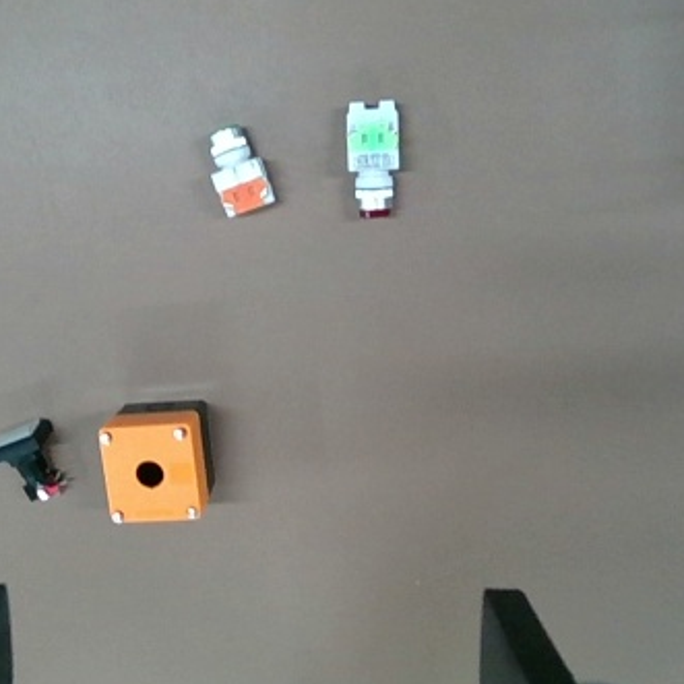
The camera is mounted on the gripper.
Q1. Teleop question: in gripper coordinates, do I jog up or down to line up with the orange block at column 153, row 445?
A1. down

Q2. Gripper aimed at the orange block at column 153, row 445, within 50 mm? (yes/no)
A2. no

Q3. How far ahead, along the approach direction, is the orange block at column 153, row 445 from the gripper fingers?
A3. 433 mm

